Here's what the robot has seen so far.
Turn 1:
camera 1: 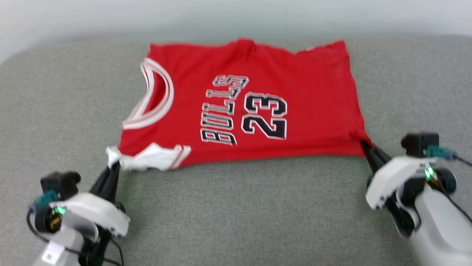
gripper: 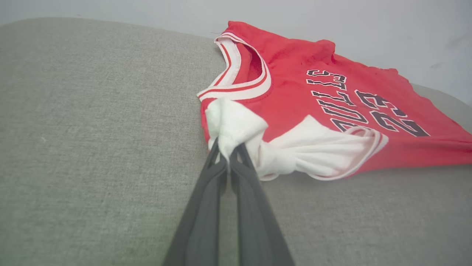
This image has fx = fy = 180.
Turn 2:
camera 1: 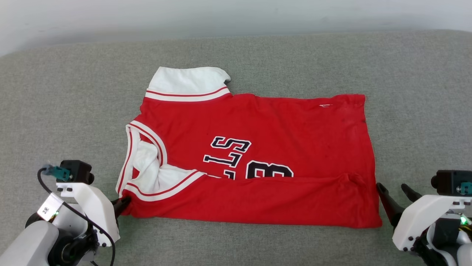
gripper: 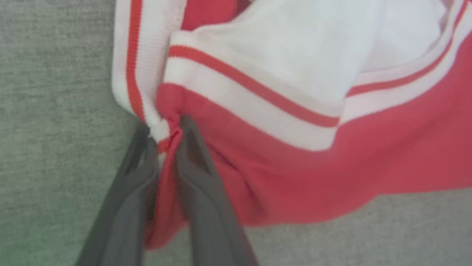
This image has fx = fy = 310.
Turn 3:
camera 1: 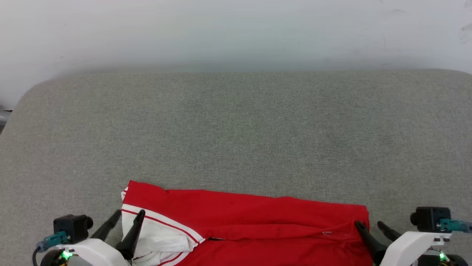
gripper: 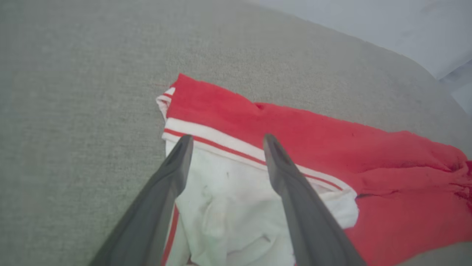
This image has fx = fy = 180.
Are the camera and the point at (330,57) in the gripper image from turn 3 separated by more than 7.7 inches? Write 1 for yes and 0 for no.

1

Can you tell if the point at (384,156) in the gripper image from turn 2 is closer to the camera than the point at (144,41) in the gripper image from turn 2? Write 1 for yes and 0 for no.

0

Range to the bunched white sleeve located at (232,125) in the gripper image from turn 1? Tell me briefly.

3.3 inches or so.

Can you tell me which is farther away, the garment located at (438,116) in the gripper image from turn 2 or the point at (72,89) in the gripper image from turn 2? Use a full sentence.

The garment located at (438,116) in the gripper image from turn 2 is the farther one.

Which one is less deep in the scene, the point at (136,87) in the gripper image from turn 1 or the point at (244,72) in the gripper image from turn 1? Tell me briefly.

The point at (136,87) in the gripper image from turn 1.

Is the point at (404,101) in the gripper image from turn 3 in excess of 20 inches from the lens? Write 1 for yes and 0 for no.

0

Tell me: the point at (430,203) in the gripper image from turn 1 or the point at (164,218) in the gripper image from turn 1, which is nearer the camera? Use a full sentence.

The point at (164,218) in the gripper image from turn 1 sits closer.

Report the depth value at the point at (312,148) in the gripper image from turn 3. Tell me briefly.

Depth: 7.3 inches.

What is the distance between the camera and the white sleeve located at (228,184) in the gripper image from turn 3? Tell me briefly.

About 5.3 inches.

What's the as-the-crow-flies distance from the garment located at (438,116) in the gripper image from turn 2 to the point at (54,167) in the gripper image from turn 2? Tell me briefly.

Straight line: 6.1 inches.

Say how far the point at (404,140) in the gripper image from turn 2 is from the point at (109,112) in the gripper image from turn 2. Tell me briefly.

Around 4.7 inches.

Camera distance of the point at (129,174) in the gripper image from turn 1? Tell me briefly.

Maybe 5.0 inches.

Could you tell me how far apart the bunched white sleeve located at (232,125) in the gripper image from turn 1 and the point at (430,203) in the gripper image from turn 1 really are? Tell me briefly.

Approximately 8.9 inches.

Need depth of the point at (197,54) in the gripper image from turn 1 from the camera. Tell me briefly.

10.2 inches or so.

